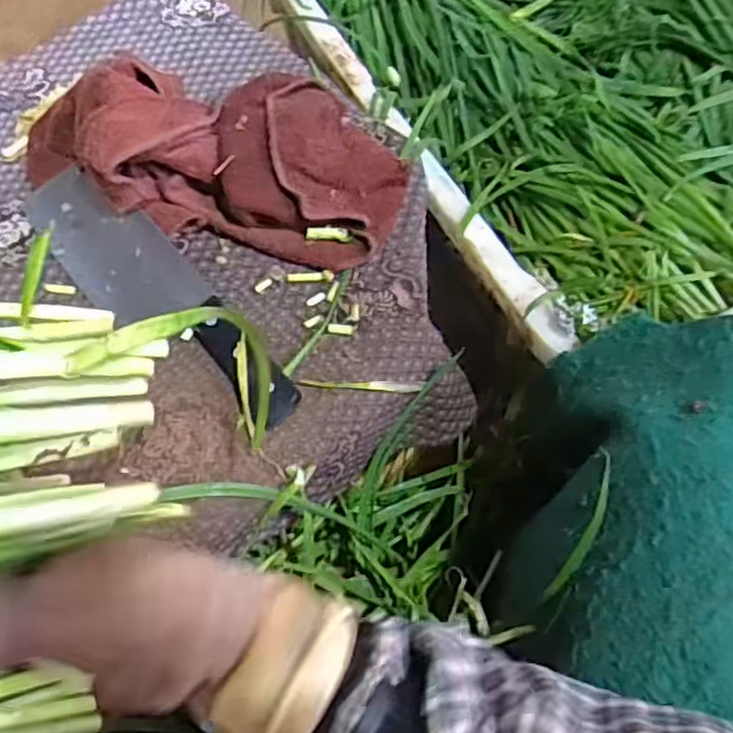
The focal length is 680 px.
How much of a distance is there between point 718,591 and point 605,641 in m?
0.06

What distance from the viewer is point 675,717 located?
10.96 inches

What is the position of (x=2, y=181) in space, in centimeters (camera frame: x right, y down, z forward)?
(-28.0, -14.2, 52.5)

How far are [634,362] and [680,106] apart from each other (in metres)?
0.32

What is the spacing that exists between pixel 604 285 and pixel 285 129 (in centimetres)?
25.3

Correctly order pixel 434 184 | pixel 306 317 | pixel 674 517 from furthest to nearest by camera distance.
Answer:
1. pixel 434 184
2. pixel 306 317
3. pixel 674 517

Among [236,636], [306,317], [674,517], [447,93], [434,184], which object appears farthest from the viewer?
[447,93]

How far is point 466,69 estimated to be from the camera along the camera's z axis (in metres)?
0.61

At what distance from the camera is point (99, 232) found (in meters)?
0.49

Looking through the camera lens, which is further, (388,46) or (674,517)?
(388,46)

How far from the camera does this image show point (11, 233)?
1.648ft

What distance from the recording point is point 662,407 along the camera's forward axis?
1.208 feet

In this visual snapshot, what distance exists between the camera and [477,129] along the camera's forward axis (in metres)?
0.59

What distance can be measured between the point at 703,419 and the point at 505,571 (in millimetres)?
183

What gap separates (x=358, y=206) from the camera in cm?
47.7

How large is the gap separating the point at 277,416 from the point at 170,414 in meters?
0.07

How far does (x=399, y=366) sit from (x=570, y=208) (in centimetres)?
19.8

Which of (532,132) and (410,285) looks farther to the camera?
(532,132)

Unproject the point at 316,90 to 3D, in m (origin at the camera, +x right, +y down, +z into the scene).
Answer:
(-0.036, -0.201, 0.497)

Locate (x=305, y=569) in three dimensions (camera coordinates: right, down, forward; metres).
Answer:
(-0.044, 0.148, 0.499)

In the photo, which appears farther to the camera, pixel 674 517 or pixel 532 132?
pixel 532 132

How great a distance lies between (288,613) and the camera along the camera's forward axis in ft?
0.85

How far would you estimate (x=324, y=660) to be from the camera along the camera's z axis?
0.25 metres
